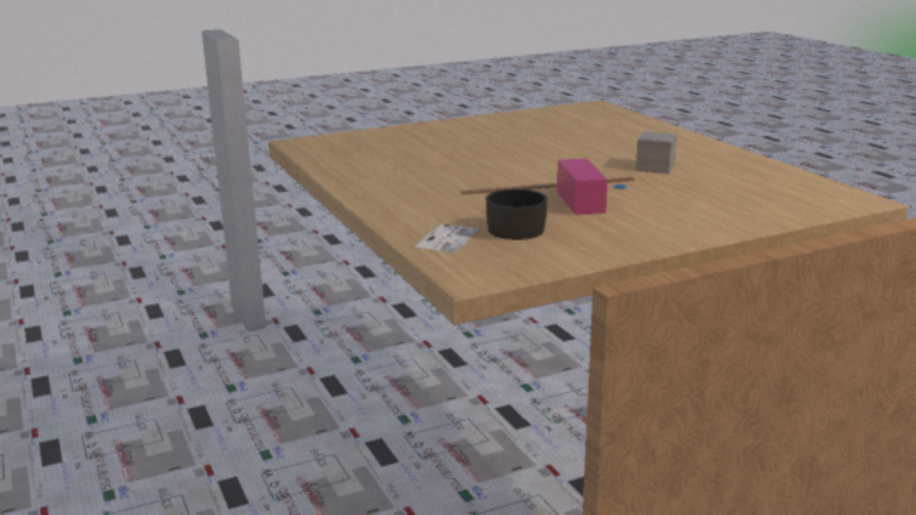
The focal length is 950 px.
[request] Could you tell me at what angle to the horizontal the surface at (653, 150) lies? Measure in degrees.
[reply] 90°
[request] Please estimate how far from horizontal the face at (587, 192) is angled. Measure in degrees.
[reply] 90°
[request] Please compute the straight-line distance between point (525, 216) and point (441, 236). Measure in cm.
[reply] 10.7 cm
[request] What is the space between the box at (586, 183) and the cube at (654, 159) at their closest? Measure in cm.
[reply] 12.5 cm
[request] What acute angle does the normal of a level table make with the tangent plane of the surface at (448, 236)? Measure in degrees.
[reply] 90°
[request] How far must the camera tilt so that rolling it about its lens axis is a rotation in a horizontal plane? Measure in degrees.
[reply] 68°
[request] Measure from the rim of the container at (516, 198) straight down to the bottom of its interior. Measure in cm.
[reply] 3.9 cm
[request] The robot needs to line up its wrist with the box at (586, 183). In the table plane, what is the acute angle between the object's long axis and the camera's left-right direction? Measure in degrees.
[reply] 81°
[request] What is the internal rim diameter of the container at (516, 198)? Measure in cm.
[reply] 6.8 cm
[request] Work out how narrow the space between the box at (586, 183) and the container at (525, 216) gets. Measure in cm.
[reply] 5.8 cm
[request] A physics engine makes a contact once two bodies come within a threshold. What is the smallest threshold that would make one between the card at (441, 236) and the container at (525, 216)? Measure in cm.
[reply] 1.0 cm
